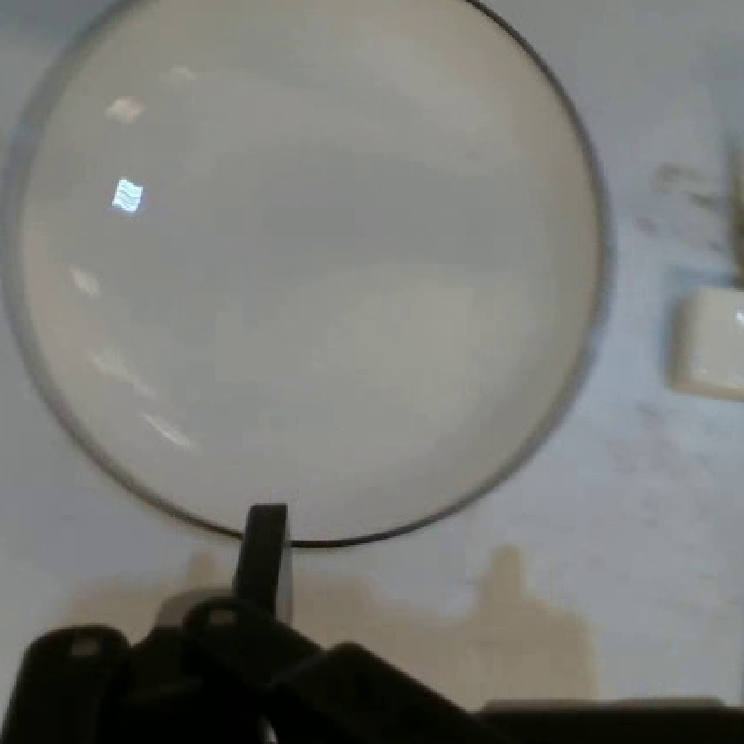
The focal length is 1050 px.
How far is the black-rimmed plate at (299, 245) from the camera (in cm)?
33.9
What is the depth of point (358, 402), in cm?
34.0
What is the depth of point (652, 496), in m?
0.33
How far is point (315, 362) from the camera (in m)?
0.34
